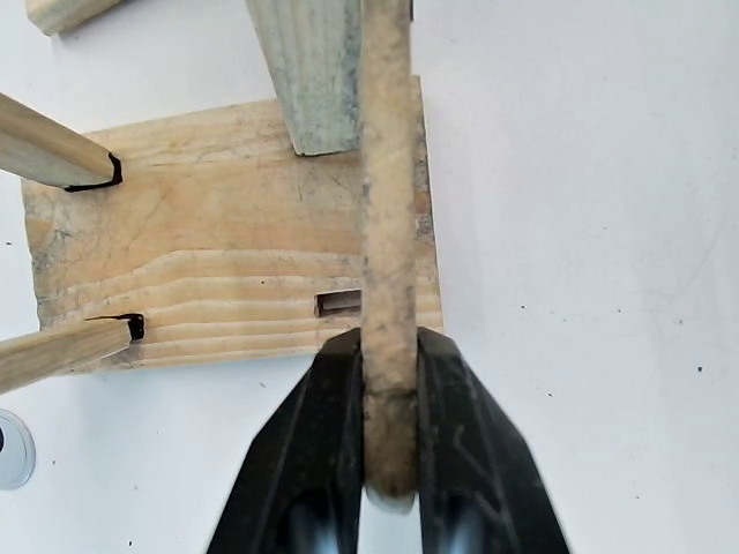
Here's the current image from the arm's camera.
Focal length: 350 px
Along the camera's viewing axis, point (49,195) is 174 mm out.
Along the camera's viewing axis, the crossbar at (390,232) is 74 mm out.
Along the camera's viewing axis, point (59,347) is 132 mm out.
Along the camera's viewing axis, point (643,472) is 196 mm out.
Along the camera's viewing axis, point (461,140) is 196 mm out.
